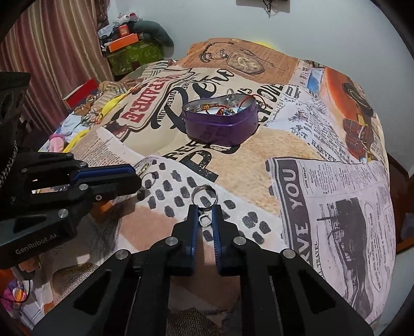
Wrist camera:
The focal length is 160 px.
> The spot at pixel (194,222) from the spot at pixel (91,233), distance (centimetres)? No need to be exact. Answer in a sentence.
The direct distance between the spot at pixel (194,222) and the spot at pixel (91,233) works out to 9 centimetres.
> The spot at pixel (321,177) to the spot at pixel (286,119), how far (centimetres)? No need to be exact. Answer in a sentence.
The real-world distance between the spot at pixel (321,177) and the spot at pixel (286,119) is approximately 11 centimetres.
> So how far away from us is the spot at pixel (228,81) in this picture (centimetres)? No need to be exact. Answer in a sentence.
The distance from the camera to the spot at pixel (228,81) is 31 centimetres.
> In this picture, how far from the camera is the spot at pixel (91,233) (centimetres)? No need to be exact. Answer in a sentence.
Looking through the camera, the spot at pixel (91,233) is about 11 centimetres away.
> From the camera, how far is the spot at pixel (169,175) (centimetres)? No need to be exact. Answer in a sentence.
The spot at pixel (169,175) sits 15 centimetres from the camera.
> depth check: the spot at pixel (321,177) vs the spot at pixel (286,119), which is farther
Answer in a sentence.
Given the spot at pixel (321,177) and the spot at pixel (286,119), the farther one from the lens is the spot at pixel (286,119).
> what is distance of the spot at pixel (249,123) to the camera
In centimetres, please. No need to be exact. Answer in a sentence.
The distance from the camera to the spot at pixel (249,123) is 17 centimetres.
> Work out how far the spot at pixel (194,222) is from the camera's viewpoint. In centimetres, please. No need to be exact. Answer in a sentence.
The range from the camera to the spot at pixel (194,222) is 10 centimetres.
